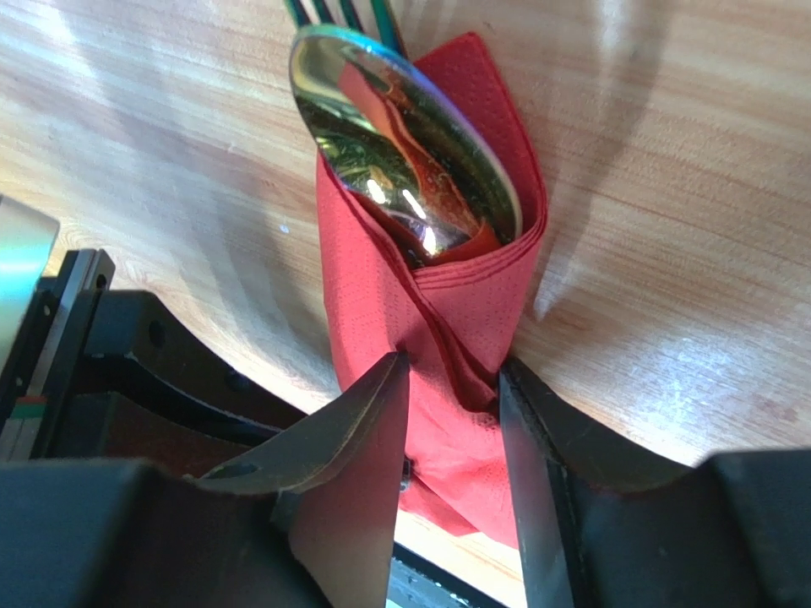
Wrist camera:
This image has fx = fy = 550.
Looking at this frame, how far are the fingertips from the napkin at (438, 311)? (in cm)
2.8 cm
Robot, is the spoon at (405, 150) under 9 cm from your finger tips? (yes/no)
Yes
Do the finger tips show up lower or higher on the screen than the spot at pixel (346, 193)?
Lower
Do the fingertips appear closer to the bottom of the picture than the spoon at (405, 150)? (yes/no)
Yes
